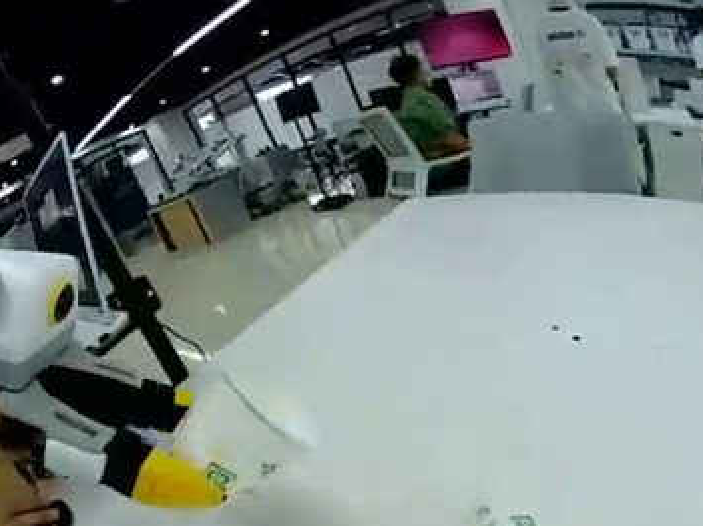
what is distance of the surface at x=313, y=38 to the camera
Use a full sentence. Seen from the camera, the surface at x=313, y=38 lies at a depth of 5.08 metres.
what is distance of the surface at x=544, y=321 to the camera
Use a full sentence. Seen from the camera, the surface at x=544, y=321 lies at a depth of 0.48 metres.
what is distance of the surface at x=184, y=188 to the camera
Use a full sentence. Seen from the camera, the surface at x=184, y=188 lies at a depth of 5.07 metres.
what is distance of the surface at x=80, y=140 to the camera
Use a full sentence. Seen from the camera, the surface at x=80, y=140 lies at a depth of 4.95 metres.
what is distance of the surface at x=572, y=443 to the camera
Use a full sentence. Seen from the camera, the surface at x=572, y=443 lies at a depth of 0.30 metres.
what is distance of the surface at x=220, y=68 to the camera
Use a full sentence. Seen from the camera, the surface at x=220, y=68 lies at a depth of 5.42 metres.
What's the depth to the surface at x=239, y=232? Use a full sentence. From the viewpoint of this photo, the surface at x=239, y=232 is 4.88 metres away.
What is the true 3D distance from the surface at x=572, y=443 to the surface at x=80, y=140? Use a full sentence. The surface at x=572, y=443 and the surface at x=80, y=140 are 6.42 metres apart.
